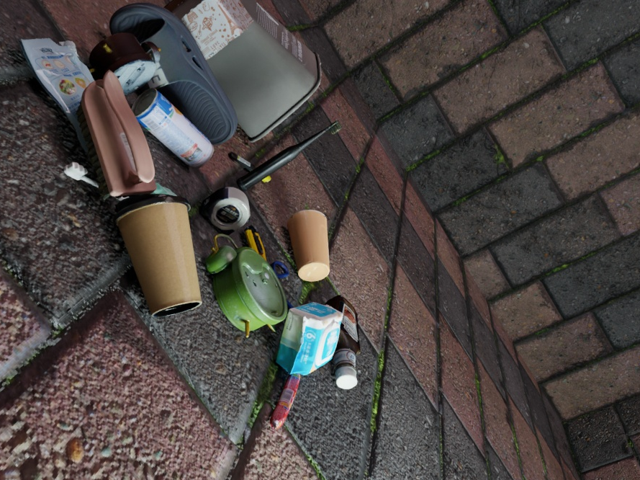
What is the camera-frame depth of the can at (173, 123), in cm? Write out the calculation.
Edges: (138, 97), (206, 162)
Actual span parallel to the image plane ≈ 14.4 cm
Span in pixels = sqrt((206 - 138)^2 + (162 - 97)^2) = 94 px
Focal length ≈ 660 px
Distance from the camera = focal length * actual span / span in pixels = 660 * 14.4 / 94 = 101.1 cm
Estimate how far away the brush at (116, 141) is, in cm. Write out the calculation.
Edges: (105, 73), (148, 193)
Actual span parallel to the image plane ≈ 15.1 cm
Span in pixels = sqrt((148 - 105)^2 + (193 - 73)^2) = 127 px
Distance from the camera = focal length * actual span / span in pixels = 660 * 15.1 / 127 = 78.5 cm
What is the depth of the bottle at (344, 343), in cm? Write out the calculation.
Edges: (339, 295), (348, 390)
Actual span parallel to the image plane ≈ 17.1 cm
Span in pixels = sqrt((348 - 339)^2 + (390 - 295)^2) = 95 px
Distance from the camera = focal length * actual span / span in pixels = 660 * 17.1 / 95 = 118.8 cm
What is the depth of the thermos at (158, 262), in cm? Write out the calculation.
Edges: (150, 194), (166, 315)
Actual span parallel to the image plane ≈ 14.4 cm
Span in pixels = sqrt((166 - 150)^2 + (315 - 194)^2) = 122 px
Distance from the camera = focal length * actual span / span in pixels = 660 * 14.4 / 122 = 77.9 cm
